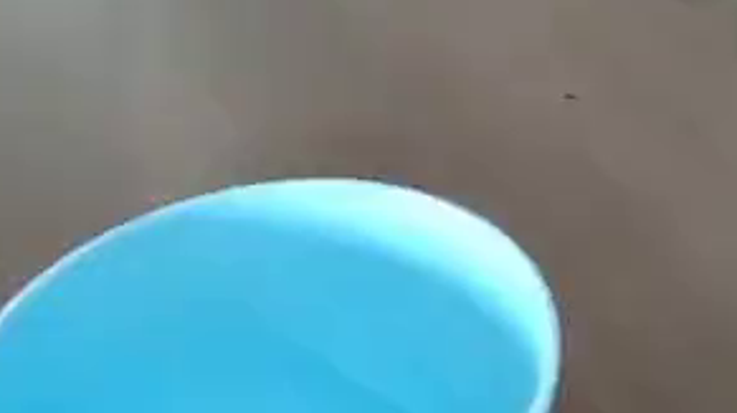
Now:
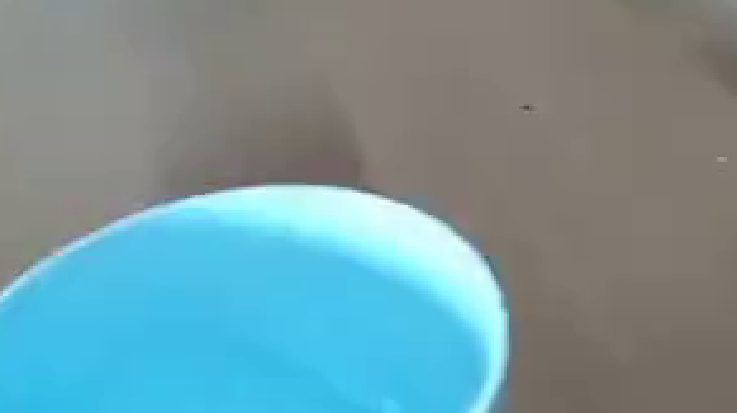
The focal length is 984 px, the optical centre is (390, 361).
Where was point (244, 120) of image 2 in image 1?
[277, 110]
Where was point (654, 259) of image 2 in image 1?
[703, 256]
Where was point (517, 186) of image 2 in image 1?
[559, 179]
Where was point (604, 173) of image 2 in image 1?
[648, 167]
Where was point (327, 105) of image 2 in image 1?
[362, 95]
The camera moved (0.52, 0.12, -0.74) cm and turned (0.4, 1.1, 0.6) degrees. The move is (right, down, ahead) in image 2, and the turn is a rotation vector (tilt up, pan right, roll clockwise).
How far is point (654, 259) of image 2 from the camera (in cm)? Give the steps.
Match in image 1: (703, 256)
Lens distortion: small
With the camera's turn undone = (703, 256) rotated by (-0.4, -1.1, -0.6) degrees = (681, 260)
Shift in x = 681 - 654 = 27 px
Pixels from centre = 681 - 390 = 291 px
Depth = (focal length * move right - pixels from centre * move ahead) / shift = (984 * 0.52 - 291 * (-0.74)) / 27 = (511.68 - (-215.34)) / 27 = 727.02 / 27 = 26.9 cm
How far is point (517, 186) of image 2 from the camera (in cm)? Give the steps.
Match in image 1: (559, 179)
Lens distortion: small
With the camera's turn undone = (559, 179) rotated by (-0.4, -1.1, -0.6) degrees = (538, 185)
Shift in x = 538 - 517 = 21 px
Pixels from centre = 538 - 390 = 148 px
Depth = (focal length * move right - pixels from centre * move ahead) / shift = (984 * 0.52 - 148 * (-0.74)) / 21 = (511.68 - (-109.52)) / 21 = 621.2 / 21 = 29.6 cm
